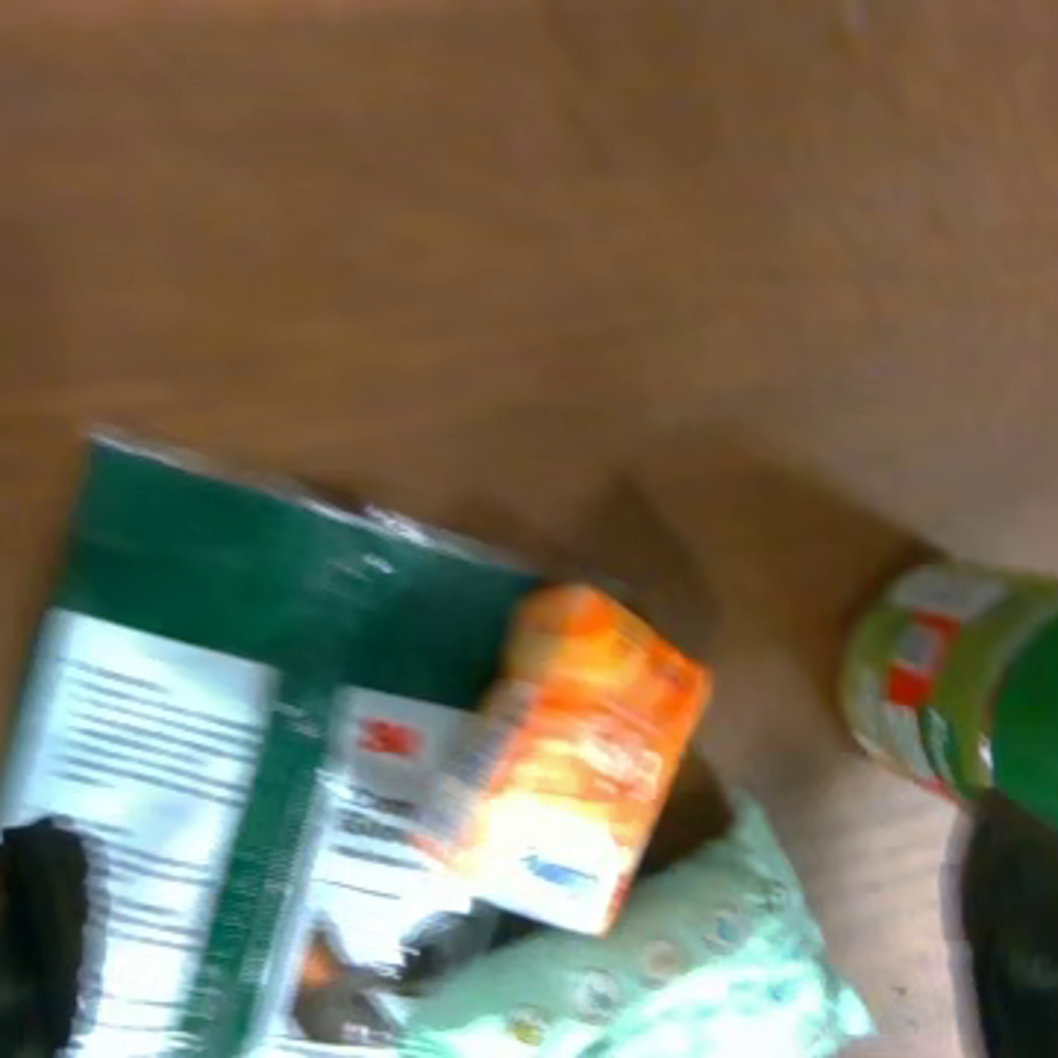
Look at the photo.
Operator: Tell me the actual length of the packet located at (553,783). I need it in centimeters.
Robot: Estimated 7.7 cm.
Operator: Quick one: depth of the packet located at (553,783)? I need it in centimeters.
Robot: Around 22.5 cm.
